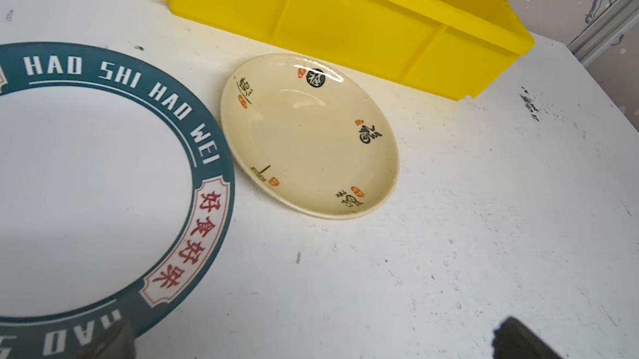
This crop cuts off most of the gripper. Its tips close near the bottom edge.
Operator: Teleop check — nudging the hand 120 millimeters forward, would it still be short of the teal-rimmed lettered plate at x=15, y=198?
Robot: no
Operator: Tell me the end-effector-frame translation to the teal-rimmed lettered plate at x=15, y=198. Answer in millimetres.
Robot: left 150 millimeters, down 28 millimeters, forward 93 millimeters
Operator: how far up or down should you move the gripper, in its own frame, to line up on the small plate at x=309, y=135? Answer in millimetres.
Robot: down 56 millimeters
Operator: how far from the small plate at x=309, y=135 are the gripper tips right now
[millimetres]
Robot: 216 millimeters
